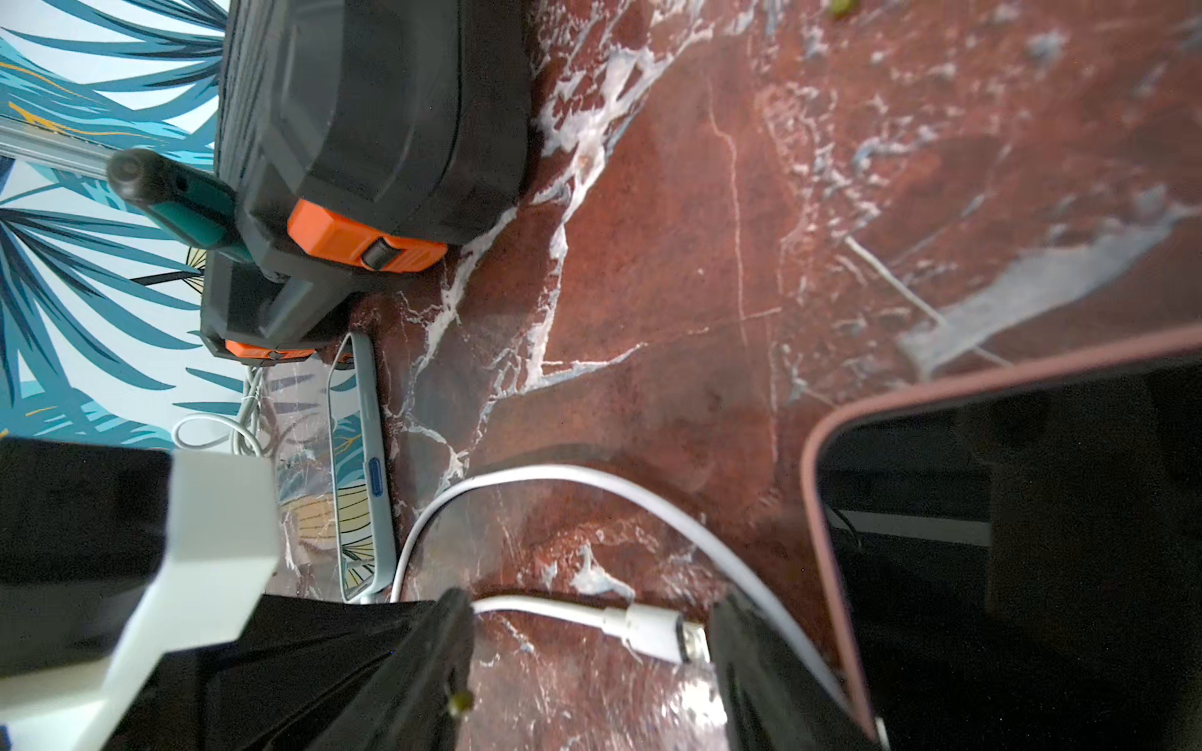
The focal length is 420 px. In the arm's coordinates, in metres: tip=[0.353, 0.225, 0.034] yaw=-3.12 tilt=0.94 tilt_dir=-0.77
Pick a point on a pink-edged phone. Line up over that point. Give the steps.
Pink-edged phone: at (1008, 519)
Going straight down, the gripper lands at: (658, 584)
Error right in the picture ≈ 0.070 m
Error up in the picture ≈ 0.026 m
Picture right, in the arm's axes = (cos(yaw), sin(yaw)) = (cos(-3.12), sin(-3.12)) = (-1.000, -0.022)
Picture up, in the arm's axes = (-sin(yaw), cos(yaw)) = (0.022, -1.000)
Move = error right * picture right + error up * picture up = 0.070 * (-1.000, -0.022) + 0.026 * (0.022, -1.000) = (-0.069, -0.028) m
Goal = tip + move = (0.353, 0.225) + (-0.069, -0.028) = (0.284, 0.197) m
Length of the move = sqrt((-0.069)^2 + (-0.028)^2) = 0.074 m
Lined up before moving (within 0.02 m)? 0.074 >= 0.02, so no
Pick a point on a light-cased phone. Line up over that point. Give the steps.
Light-cased phone: at (364, 468)
Going straight down, the gripper lands at: (658, 584)
Error right in the picture ≈ -0.209 m
Error up in the picture ≈ 0.019 m
Picture right, in the arm's axes = (cos(yaw), sin(yaw)) = (cos(-3.12), sin(-3.12)) = (-1.000, -0.022)
Picture up, in the arm's axes = (-sin(yaw), cos(yaw)) = (0.022, -1.000)
Move = error right * picture right + error up * picture up = -0.209 * (-1.000, -0.022) + 0.019 * (0.022, -1.000) = (0.209, -0.014) m
Goal = tip + move = (0.353, 0.225) + (0.209, -0.014) = (0.562, 0.211) m
Length of the move = sqrt(0.209^2 + (-0.014)^2) = 0.209 m
Lined up before moving (within 0.02 m)? 0.209 >= 0.02, so no
